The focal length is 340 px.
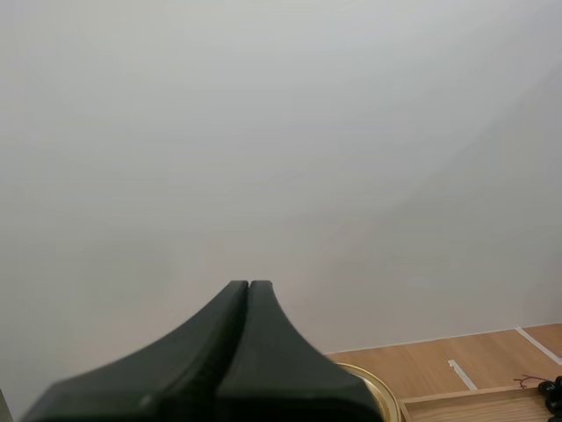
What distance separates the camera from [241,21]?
49.0 cm

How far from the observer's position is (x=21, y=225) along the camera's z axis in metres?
0.53

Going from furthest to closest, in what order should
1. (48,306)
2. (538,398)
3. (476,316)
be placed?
(476,316)
(48,306)
(538,398)

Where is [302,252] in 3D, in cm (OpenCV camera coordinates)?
(2.6, 7.2, 58.1)

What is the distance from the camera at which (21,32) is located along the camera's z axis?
0.47 metres

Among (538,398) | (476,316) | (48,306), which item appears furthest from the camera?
(476,316)

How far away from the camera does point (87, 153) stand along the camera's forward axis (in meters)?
0.52

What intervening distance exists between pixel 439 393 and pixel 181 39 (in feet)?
2.14

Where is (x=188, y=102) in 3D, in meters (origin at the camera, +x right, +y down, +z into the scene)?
(-0.148, -0.161, 0.509)

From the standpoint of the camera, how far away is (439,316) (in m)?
0.63

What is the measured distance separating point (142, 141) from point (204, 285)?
0.25 metres

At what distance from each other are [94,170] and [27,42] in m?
0.19

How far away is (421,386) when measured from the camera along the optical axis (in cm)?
53.4

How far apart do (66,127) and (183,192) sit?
0.19 m

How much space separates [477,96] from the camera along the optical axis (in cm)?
54.0

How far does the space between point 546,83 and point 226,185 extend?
0.54 meters

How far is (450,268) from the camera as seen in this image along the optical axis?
60.9cm

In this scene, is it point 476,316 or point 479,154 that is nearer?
point 479,154

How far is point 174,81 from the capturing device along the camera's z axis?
0.50 meters

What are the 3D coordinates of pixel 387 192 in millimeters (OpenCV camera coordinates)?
(167, -30, 566)

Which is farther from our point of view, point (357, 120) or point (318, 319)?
point (318, 319)

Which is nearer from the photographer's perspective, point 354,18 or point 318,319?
point 354,18

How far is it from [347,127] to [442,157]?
0.553ft
